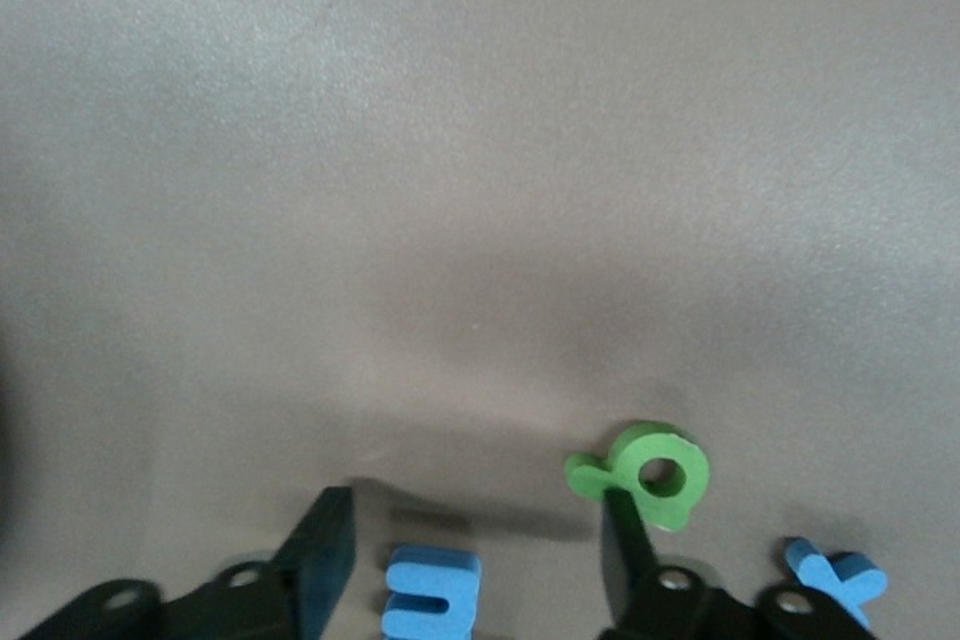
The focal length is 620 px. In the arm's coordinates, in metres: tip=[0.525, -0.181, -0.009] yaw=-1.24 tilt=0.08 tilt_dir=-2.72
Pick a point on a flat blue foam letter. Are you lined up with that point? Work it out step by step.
Flat blue foam letter: pixel (427, 620)
Spot straight below the gripper: (475, 539)
Gap right in the picture ≈ -0.013 m
Gap up in the picture ≈ -0.019 m
Picture right, in the arm's axes = (cos(yaw), sin(yaw)) = (cos(-1.24), sin(-1.24)) = (0.325, -0.946)
Picture up, in the arm's axes = (-sin(yaw), cos(yaw)) = (0.946, 0.325)
Move = gap right × picture right + gap up × picture up = -0.013 × (0.325, -0.946) + (-0.019) × (0.946, 0.325) = (-0.022, 0.006) m
Goal = tip + move = (0.525, -0.181) + (-0.022, 0.006) = (0.503, -0.175) m
Distance to move = √((-0.022)² + 0.006²) = 0.023 m
Lined up (within 0.02 m)? 0.023 ≥ 0.02, so no
